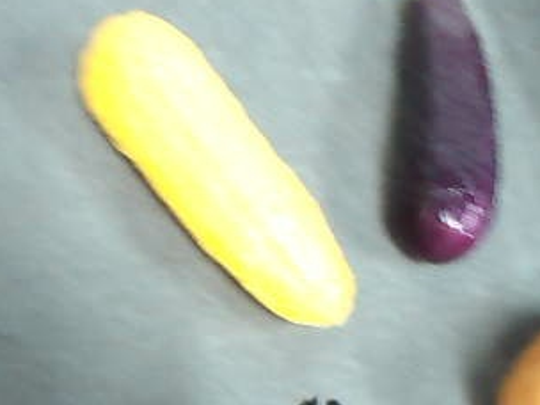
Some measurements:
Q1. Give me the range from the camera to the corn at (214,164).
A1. 27.8 cm, roughly.

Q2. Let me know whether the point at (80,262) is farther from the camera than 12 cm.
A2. yes

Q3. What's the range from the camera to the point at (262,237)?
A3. It's roughly 27.1 cm from the lens.

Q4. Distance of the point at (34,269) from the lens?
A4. It's about 27.9 cm away.

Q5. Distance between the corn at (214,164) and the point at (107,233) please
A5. ~4.9 cm

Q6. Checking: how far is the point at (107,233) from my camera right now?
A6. Depth: 29.5 cm.

